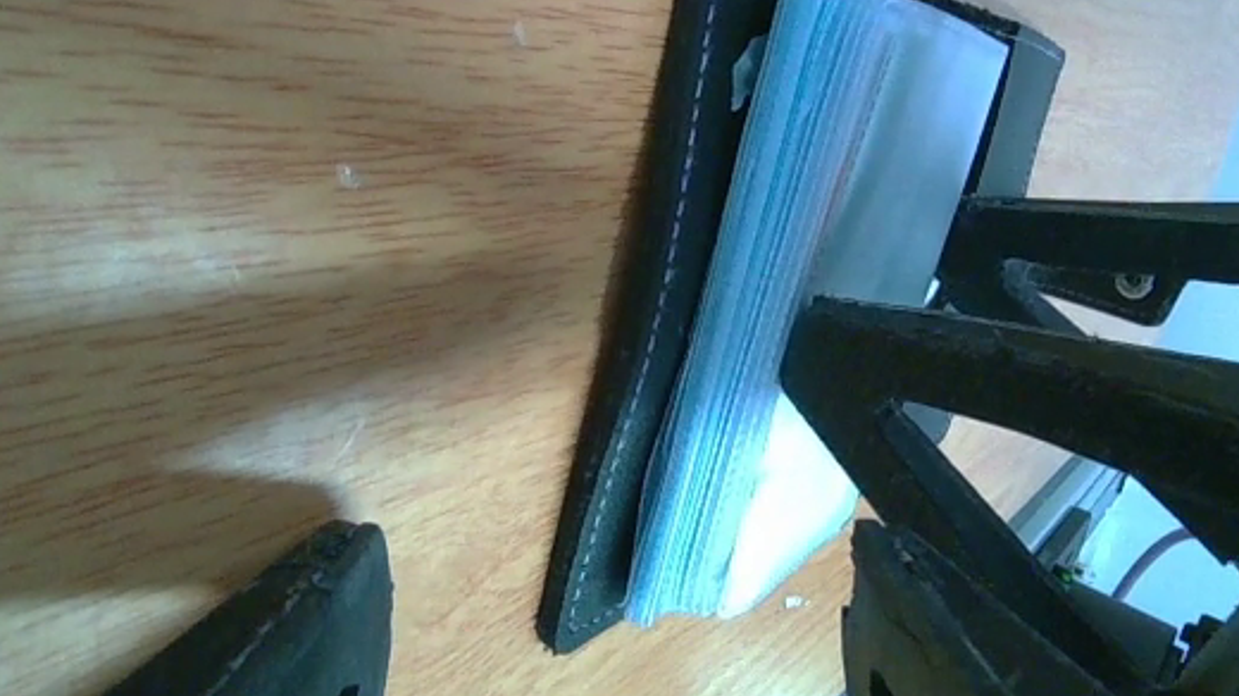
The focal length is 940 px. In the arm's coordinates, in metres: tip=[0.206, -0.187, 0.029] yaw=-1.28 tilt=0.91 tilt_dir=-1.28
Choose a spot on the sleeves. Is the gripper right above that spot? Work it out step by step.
Sleeves: pixel (832, 206)
Spot straight below the gripper: (461, 480)
Error right in the image ≈ 0.056 m
Error up in the image ≈ 0.021 m
Image right, in the arm's axes = (cos(yaw), sin(yaw)) = (cos(-1.28), sin(-1.28)) = (0.287, -0.958)
Image up, in the arm's axes = (-sin(yaw), cos(yaw)) = (0.958, 0.287)
Move = error right × image right + error up × image up = 0.056 × (0.287, -0.958) + 0.021 × (0.958, 0.287) = (0.036, -0.048) m
Goal = tip + move = (0.206, -0.187) + (0.036, -0.048) = (0.242, -0.235) m
Distance to move = √(0.036² + (-0.048)²) = 0.060 m
Lined up (within 0.02 m)? 0.060 ≥ 0.02, so no
